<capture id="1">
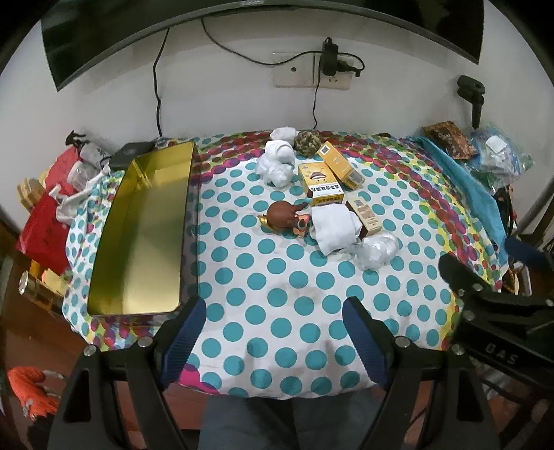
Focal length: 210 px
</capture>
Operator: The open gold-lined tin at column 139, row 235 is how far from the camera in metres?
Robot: 0.310 m
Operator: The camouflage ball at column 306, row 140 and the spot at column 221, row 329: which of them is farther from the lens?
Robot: the camouflage ball at column 306, row 140
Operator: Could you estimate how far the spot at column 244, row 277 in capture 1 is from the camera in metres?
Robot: 0.272 m
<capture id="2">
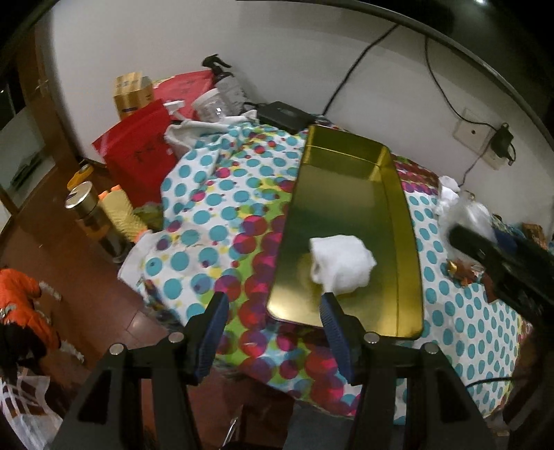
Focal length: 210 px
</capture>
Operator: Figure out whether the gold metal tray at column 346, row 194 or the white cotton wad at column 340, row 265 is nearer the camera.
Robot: the white cotton wad
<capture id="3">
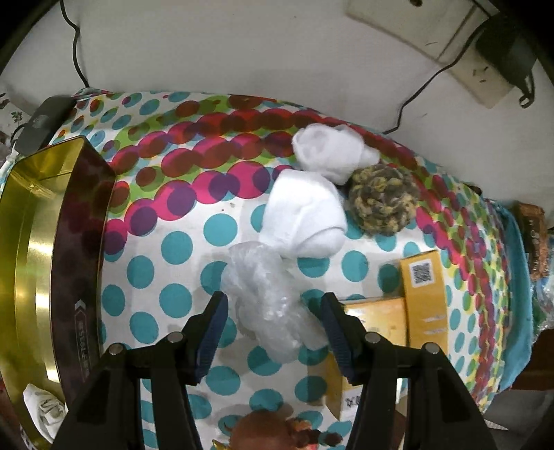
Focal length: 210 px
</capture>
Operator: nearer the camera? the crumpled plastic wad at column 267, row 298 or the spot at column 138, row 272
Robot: the crumpled plastic wad at column 267, row 298
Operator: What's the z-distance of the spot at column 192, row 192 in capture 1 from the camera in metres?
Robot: 0.314 m
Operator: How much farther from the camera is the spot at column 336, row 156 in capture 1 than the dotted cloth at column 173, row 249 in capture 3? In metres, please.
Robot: 0.189 m
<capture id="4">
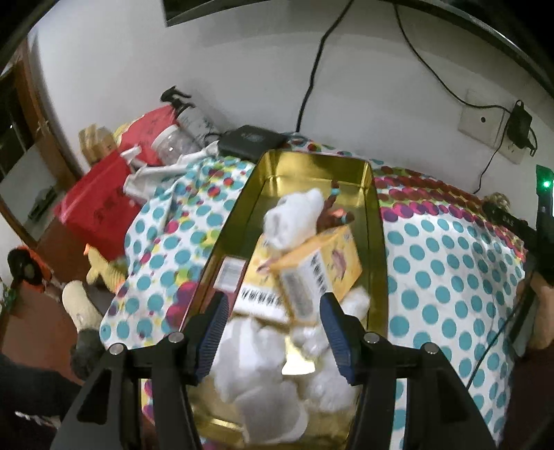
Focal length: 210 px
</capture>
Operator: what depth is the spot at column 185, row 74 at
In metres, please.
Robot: 0.360 m
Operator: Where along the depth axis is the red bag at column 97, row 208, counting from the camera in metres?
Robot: 0.276 m
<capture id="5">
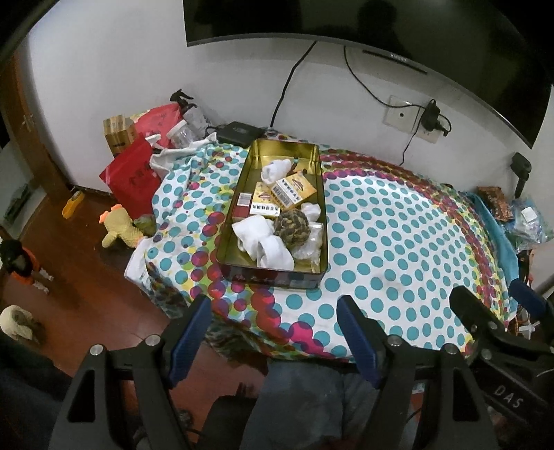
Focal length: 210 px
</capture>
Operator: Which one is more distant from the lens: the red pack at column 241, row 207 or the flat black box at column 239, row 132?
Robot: the flat black box
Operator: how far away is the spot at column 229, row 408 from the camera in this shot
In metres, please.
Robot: 0.306 m
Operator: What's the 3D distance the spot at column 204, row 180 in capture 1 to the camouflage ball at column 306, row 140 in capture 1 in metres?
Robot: 0.210 m
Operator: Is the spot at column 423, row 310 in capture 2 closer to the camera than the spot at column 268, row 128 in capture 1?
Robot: yes
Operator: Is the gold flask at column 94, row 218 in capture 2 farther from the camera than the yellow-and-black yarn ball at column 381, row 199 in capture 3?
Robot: yes
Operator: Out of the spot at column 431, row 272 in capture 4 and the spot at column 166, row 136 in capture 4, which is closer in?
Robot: the spot at column 431, row 272 in capture 4
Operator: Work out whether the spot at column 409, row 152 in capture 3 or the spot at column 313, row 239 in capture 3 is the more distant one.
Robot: the spot at column 409, row 152 in capture 3
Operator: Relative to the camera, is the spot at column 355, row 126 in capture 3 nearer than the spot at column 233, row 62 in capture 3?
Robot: no
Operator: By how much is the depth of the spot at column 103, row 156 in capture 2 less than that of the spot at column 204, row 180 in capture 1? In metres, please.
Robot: 0.156 m
